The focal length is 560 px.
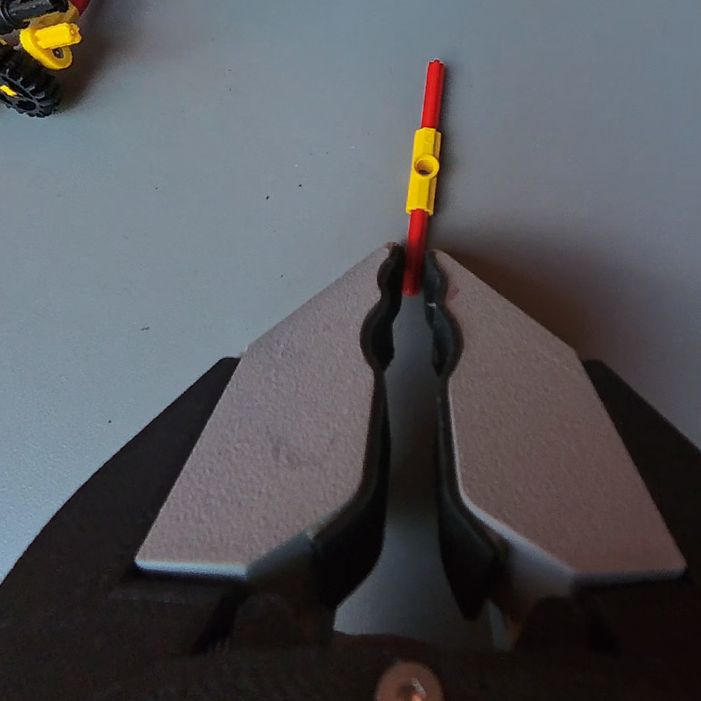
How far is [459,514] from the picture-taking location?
7.2 cm

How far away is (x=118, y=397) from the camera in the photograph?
15.1 cm

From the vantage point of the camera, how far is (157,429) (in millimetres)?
87

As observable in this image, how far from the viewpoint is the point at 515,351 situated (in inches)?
3.72

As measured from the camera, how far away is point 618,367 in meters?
0.14

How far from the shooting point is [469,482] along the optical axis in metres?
0.07

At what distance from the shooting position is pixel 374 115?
0.16m

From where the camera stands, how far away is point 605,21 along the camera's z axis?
0.16 meters
